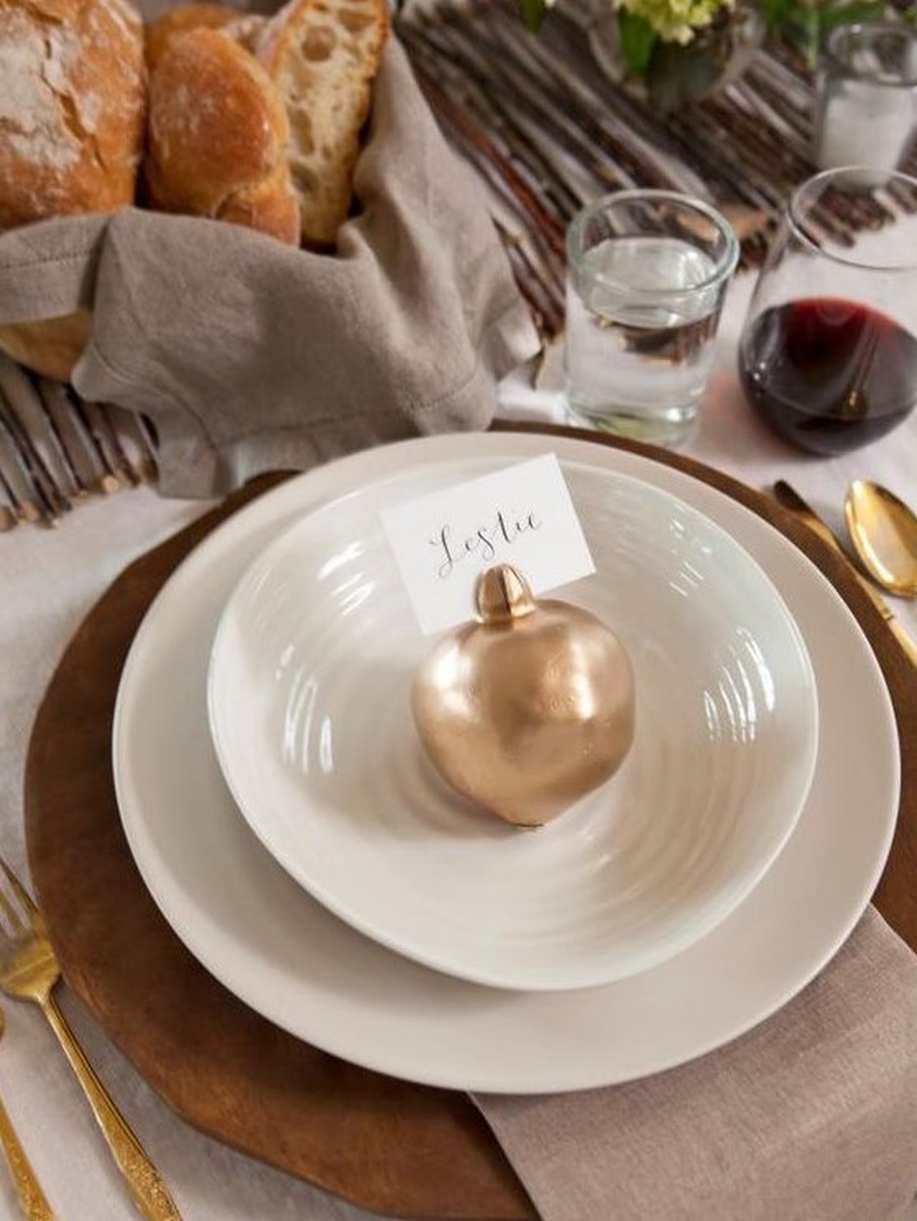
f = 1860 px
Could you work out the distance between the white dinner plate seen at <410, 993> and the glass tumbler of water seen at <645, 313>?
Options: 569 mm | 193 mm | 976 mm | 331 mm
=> 331 mm
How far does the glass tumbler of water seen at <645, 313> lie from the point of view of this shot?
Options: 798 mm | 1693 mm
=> 798 mm
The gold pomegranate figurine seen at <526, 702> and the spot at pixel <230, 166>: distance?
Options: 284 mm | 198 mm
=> 284 mm
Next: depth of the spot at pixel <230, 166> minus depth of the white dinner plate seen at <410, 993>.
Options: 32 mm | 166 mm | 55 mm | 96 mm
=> 166 mm
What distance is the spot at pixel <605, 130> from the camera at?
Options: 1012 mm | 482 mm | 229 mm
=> 1012 mm
